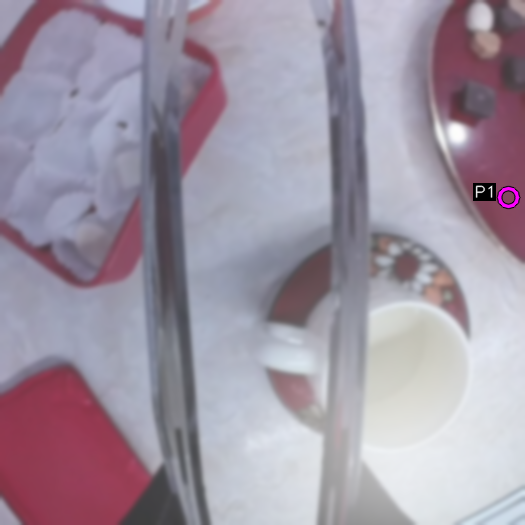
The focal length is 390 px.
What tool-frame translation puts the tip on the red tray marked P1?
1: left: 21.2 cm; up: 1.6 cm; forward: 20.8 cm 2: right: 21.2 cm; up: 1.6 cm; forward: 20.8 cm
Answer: 2
